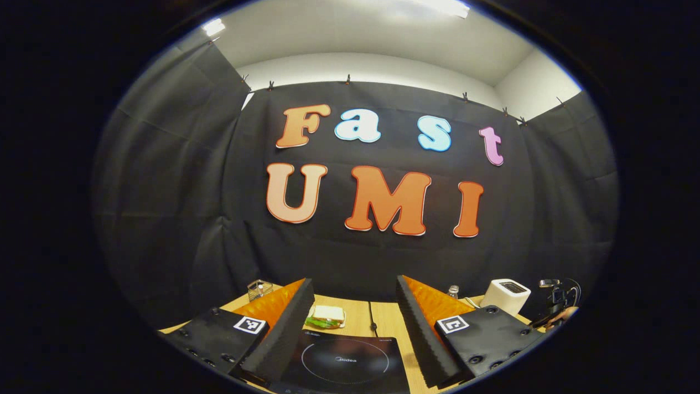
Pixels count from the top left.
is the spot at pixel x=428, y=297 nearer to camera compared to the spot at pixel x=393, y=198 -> Yes.
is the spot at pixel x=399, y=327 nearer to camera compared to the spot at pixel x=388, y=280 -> Yes.
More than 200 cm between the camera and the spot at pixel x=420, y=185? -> No.
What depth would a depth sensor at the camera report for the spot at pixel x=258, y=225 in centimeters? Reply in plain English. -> The spot at pixel x=258, y=225 has a depth from the camera of 72.6 cm.
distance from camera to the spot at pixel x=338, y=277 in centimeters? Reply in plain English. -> The spot at pixel x=338, y=277 lies at roughly 67.8 cm from the camera.
